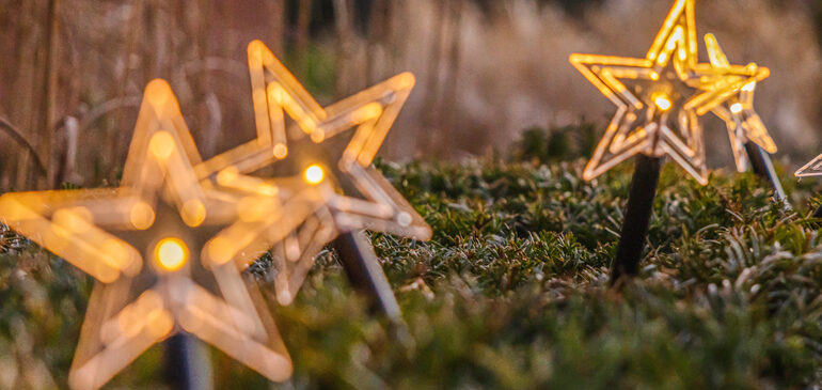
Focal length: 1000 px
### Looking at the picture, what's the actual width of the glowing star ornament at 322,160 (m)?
Around 0.124 m.

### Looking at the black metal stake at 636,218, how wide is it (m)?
Around 0.015 m.

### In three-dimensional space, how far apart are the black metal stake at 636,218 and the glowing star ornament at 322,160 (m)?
Around 0.195 m.

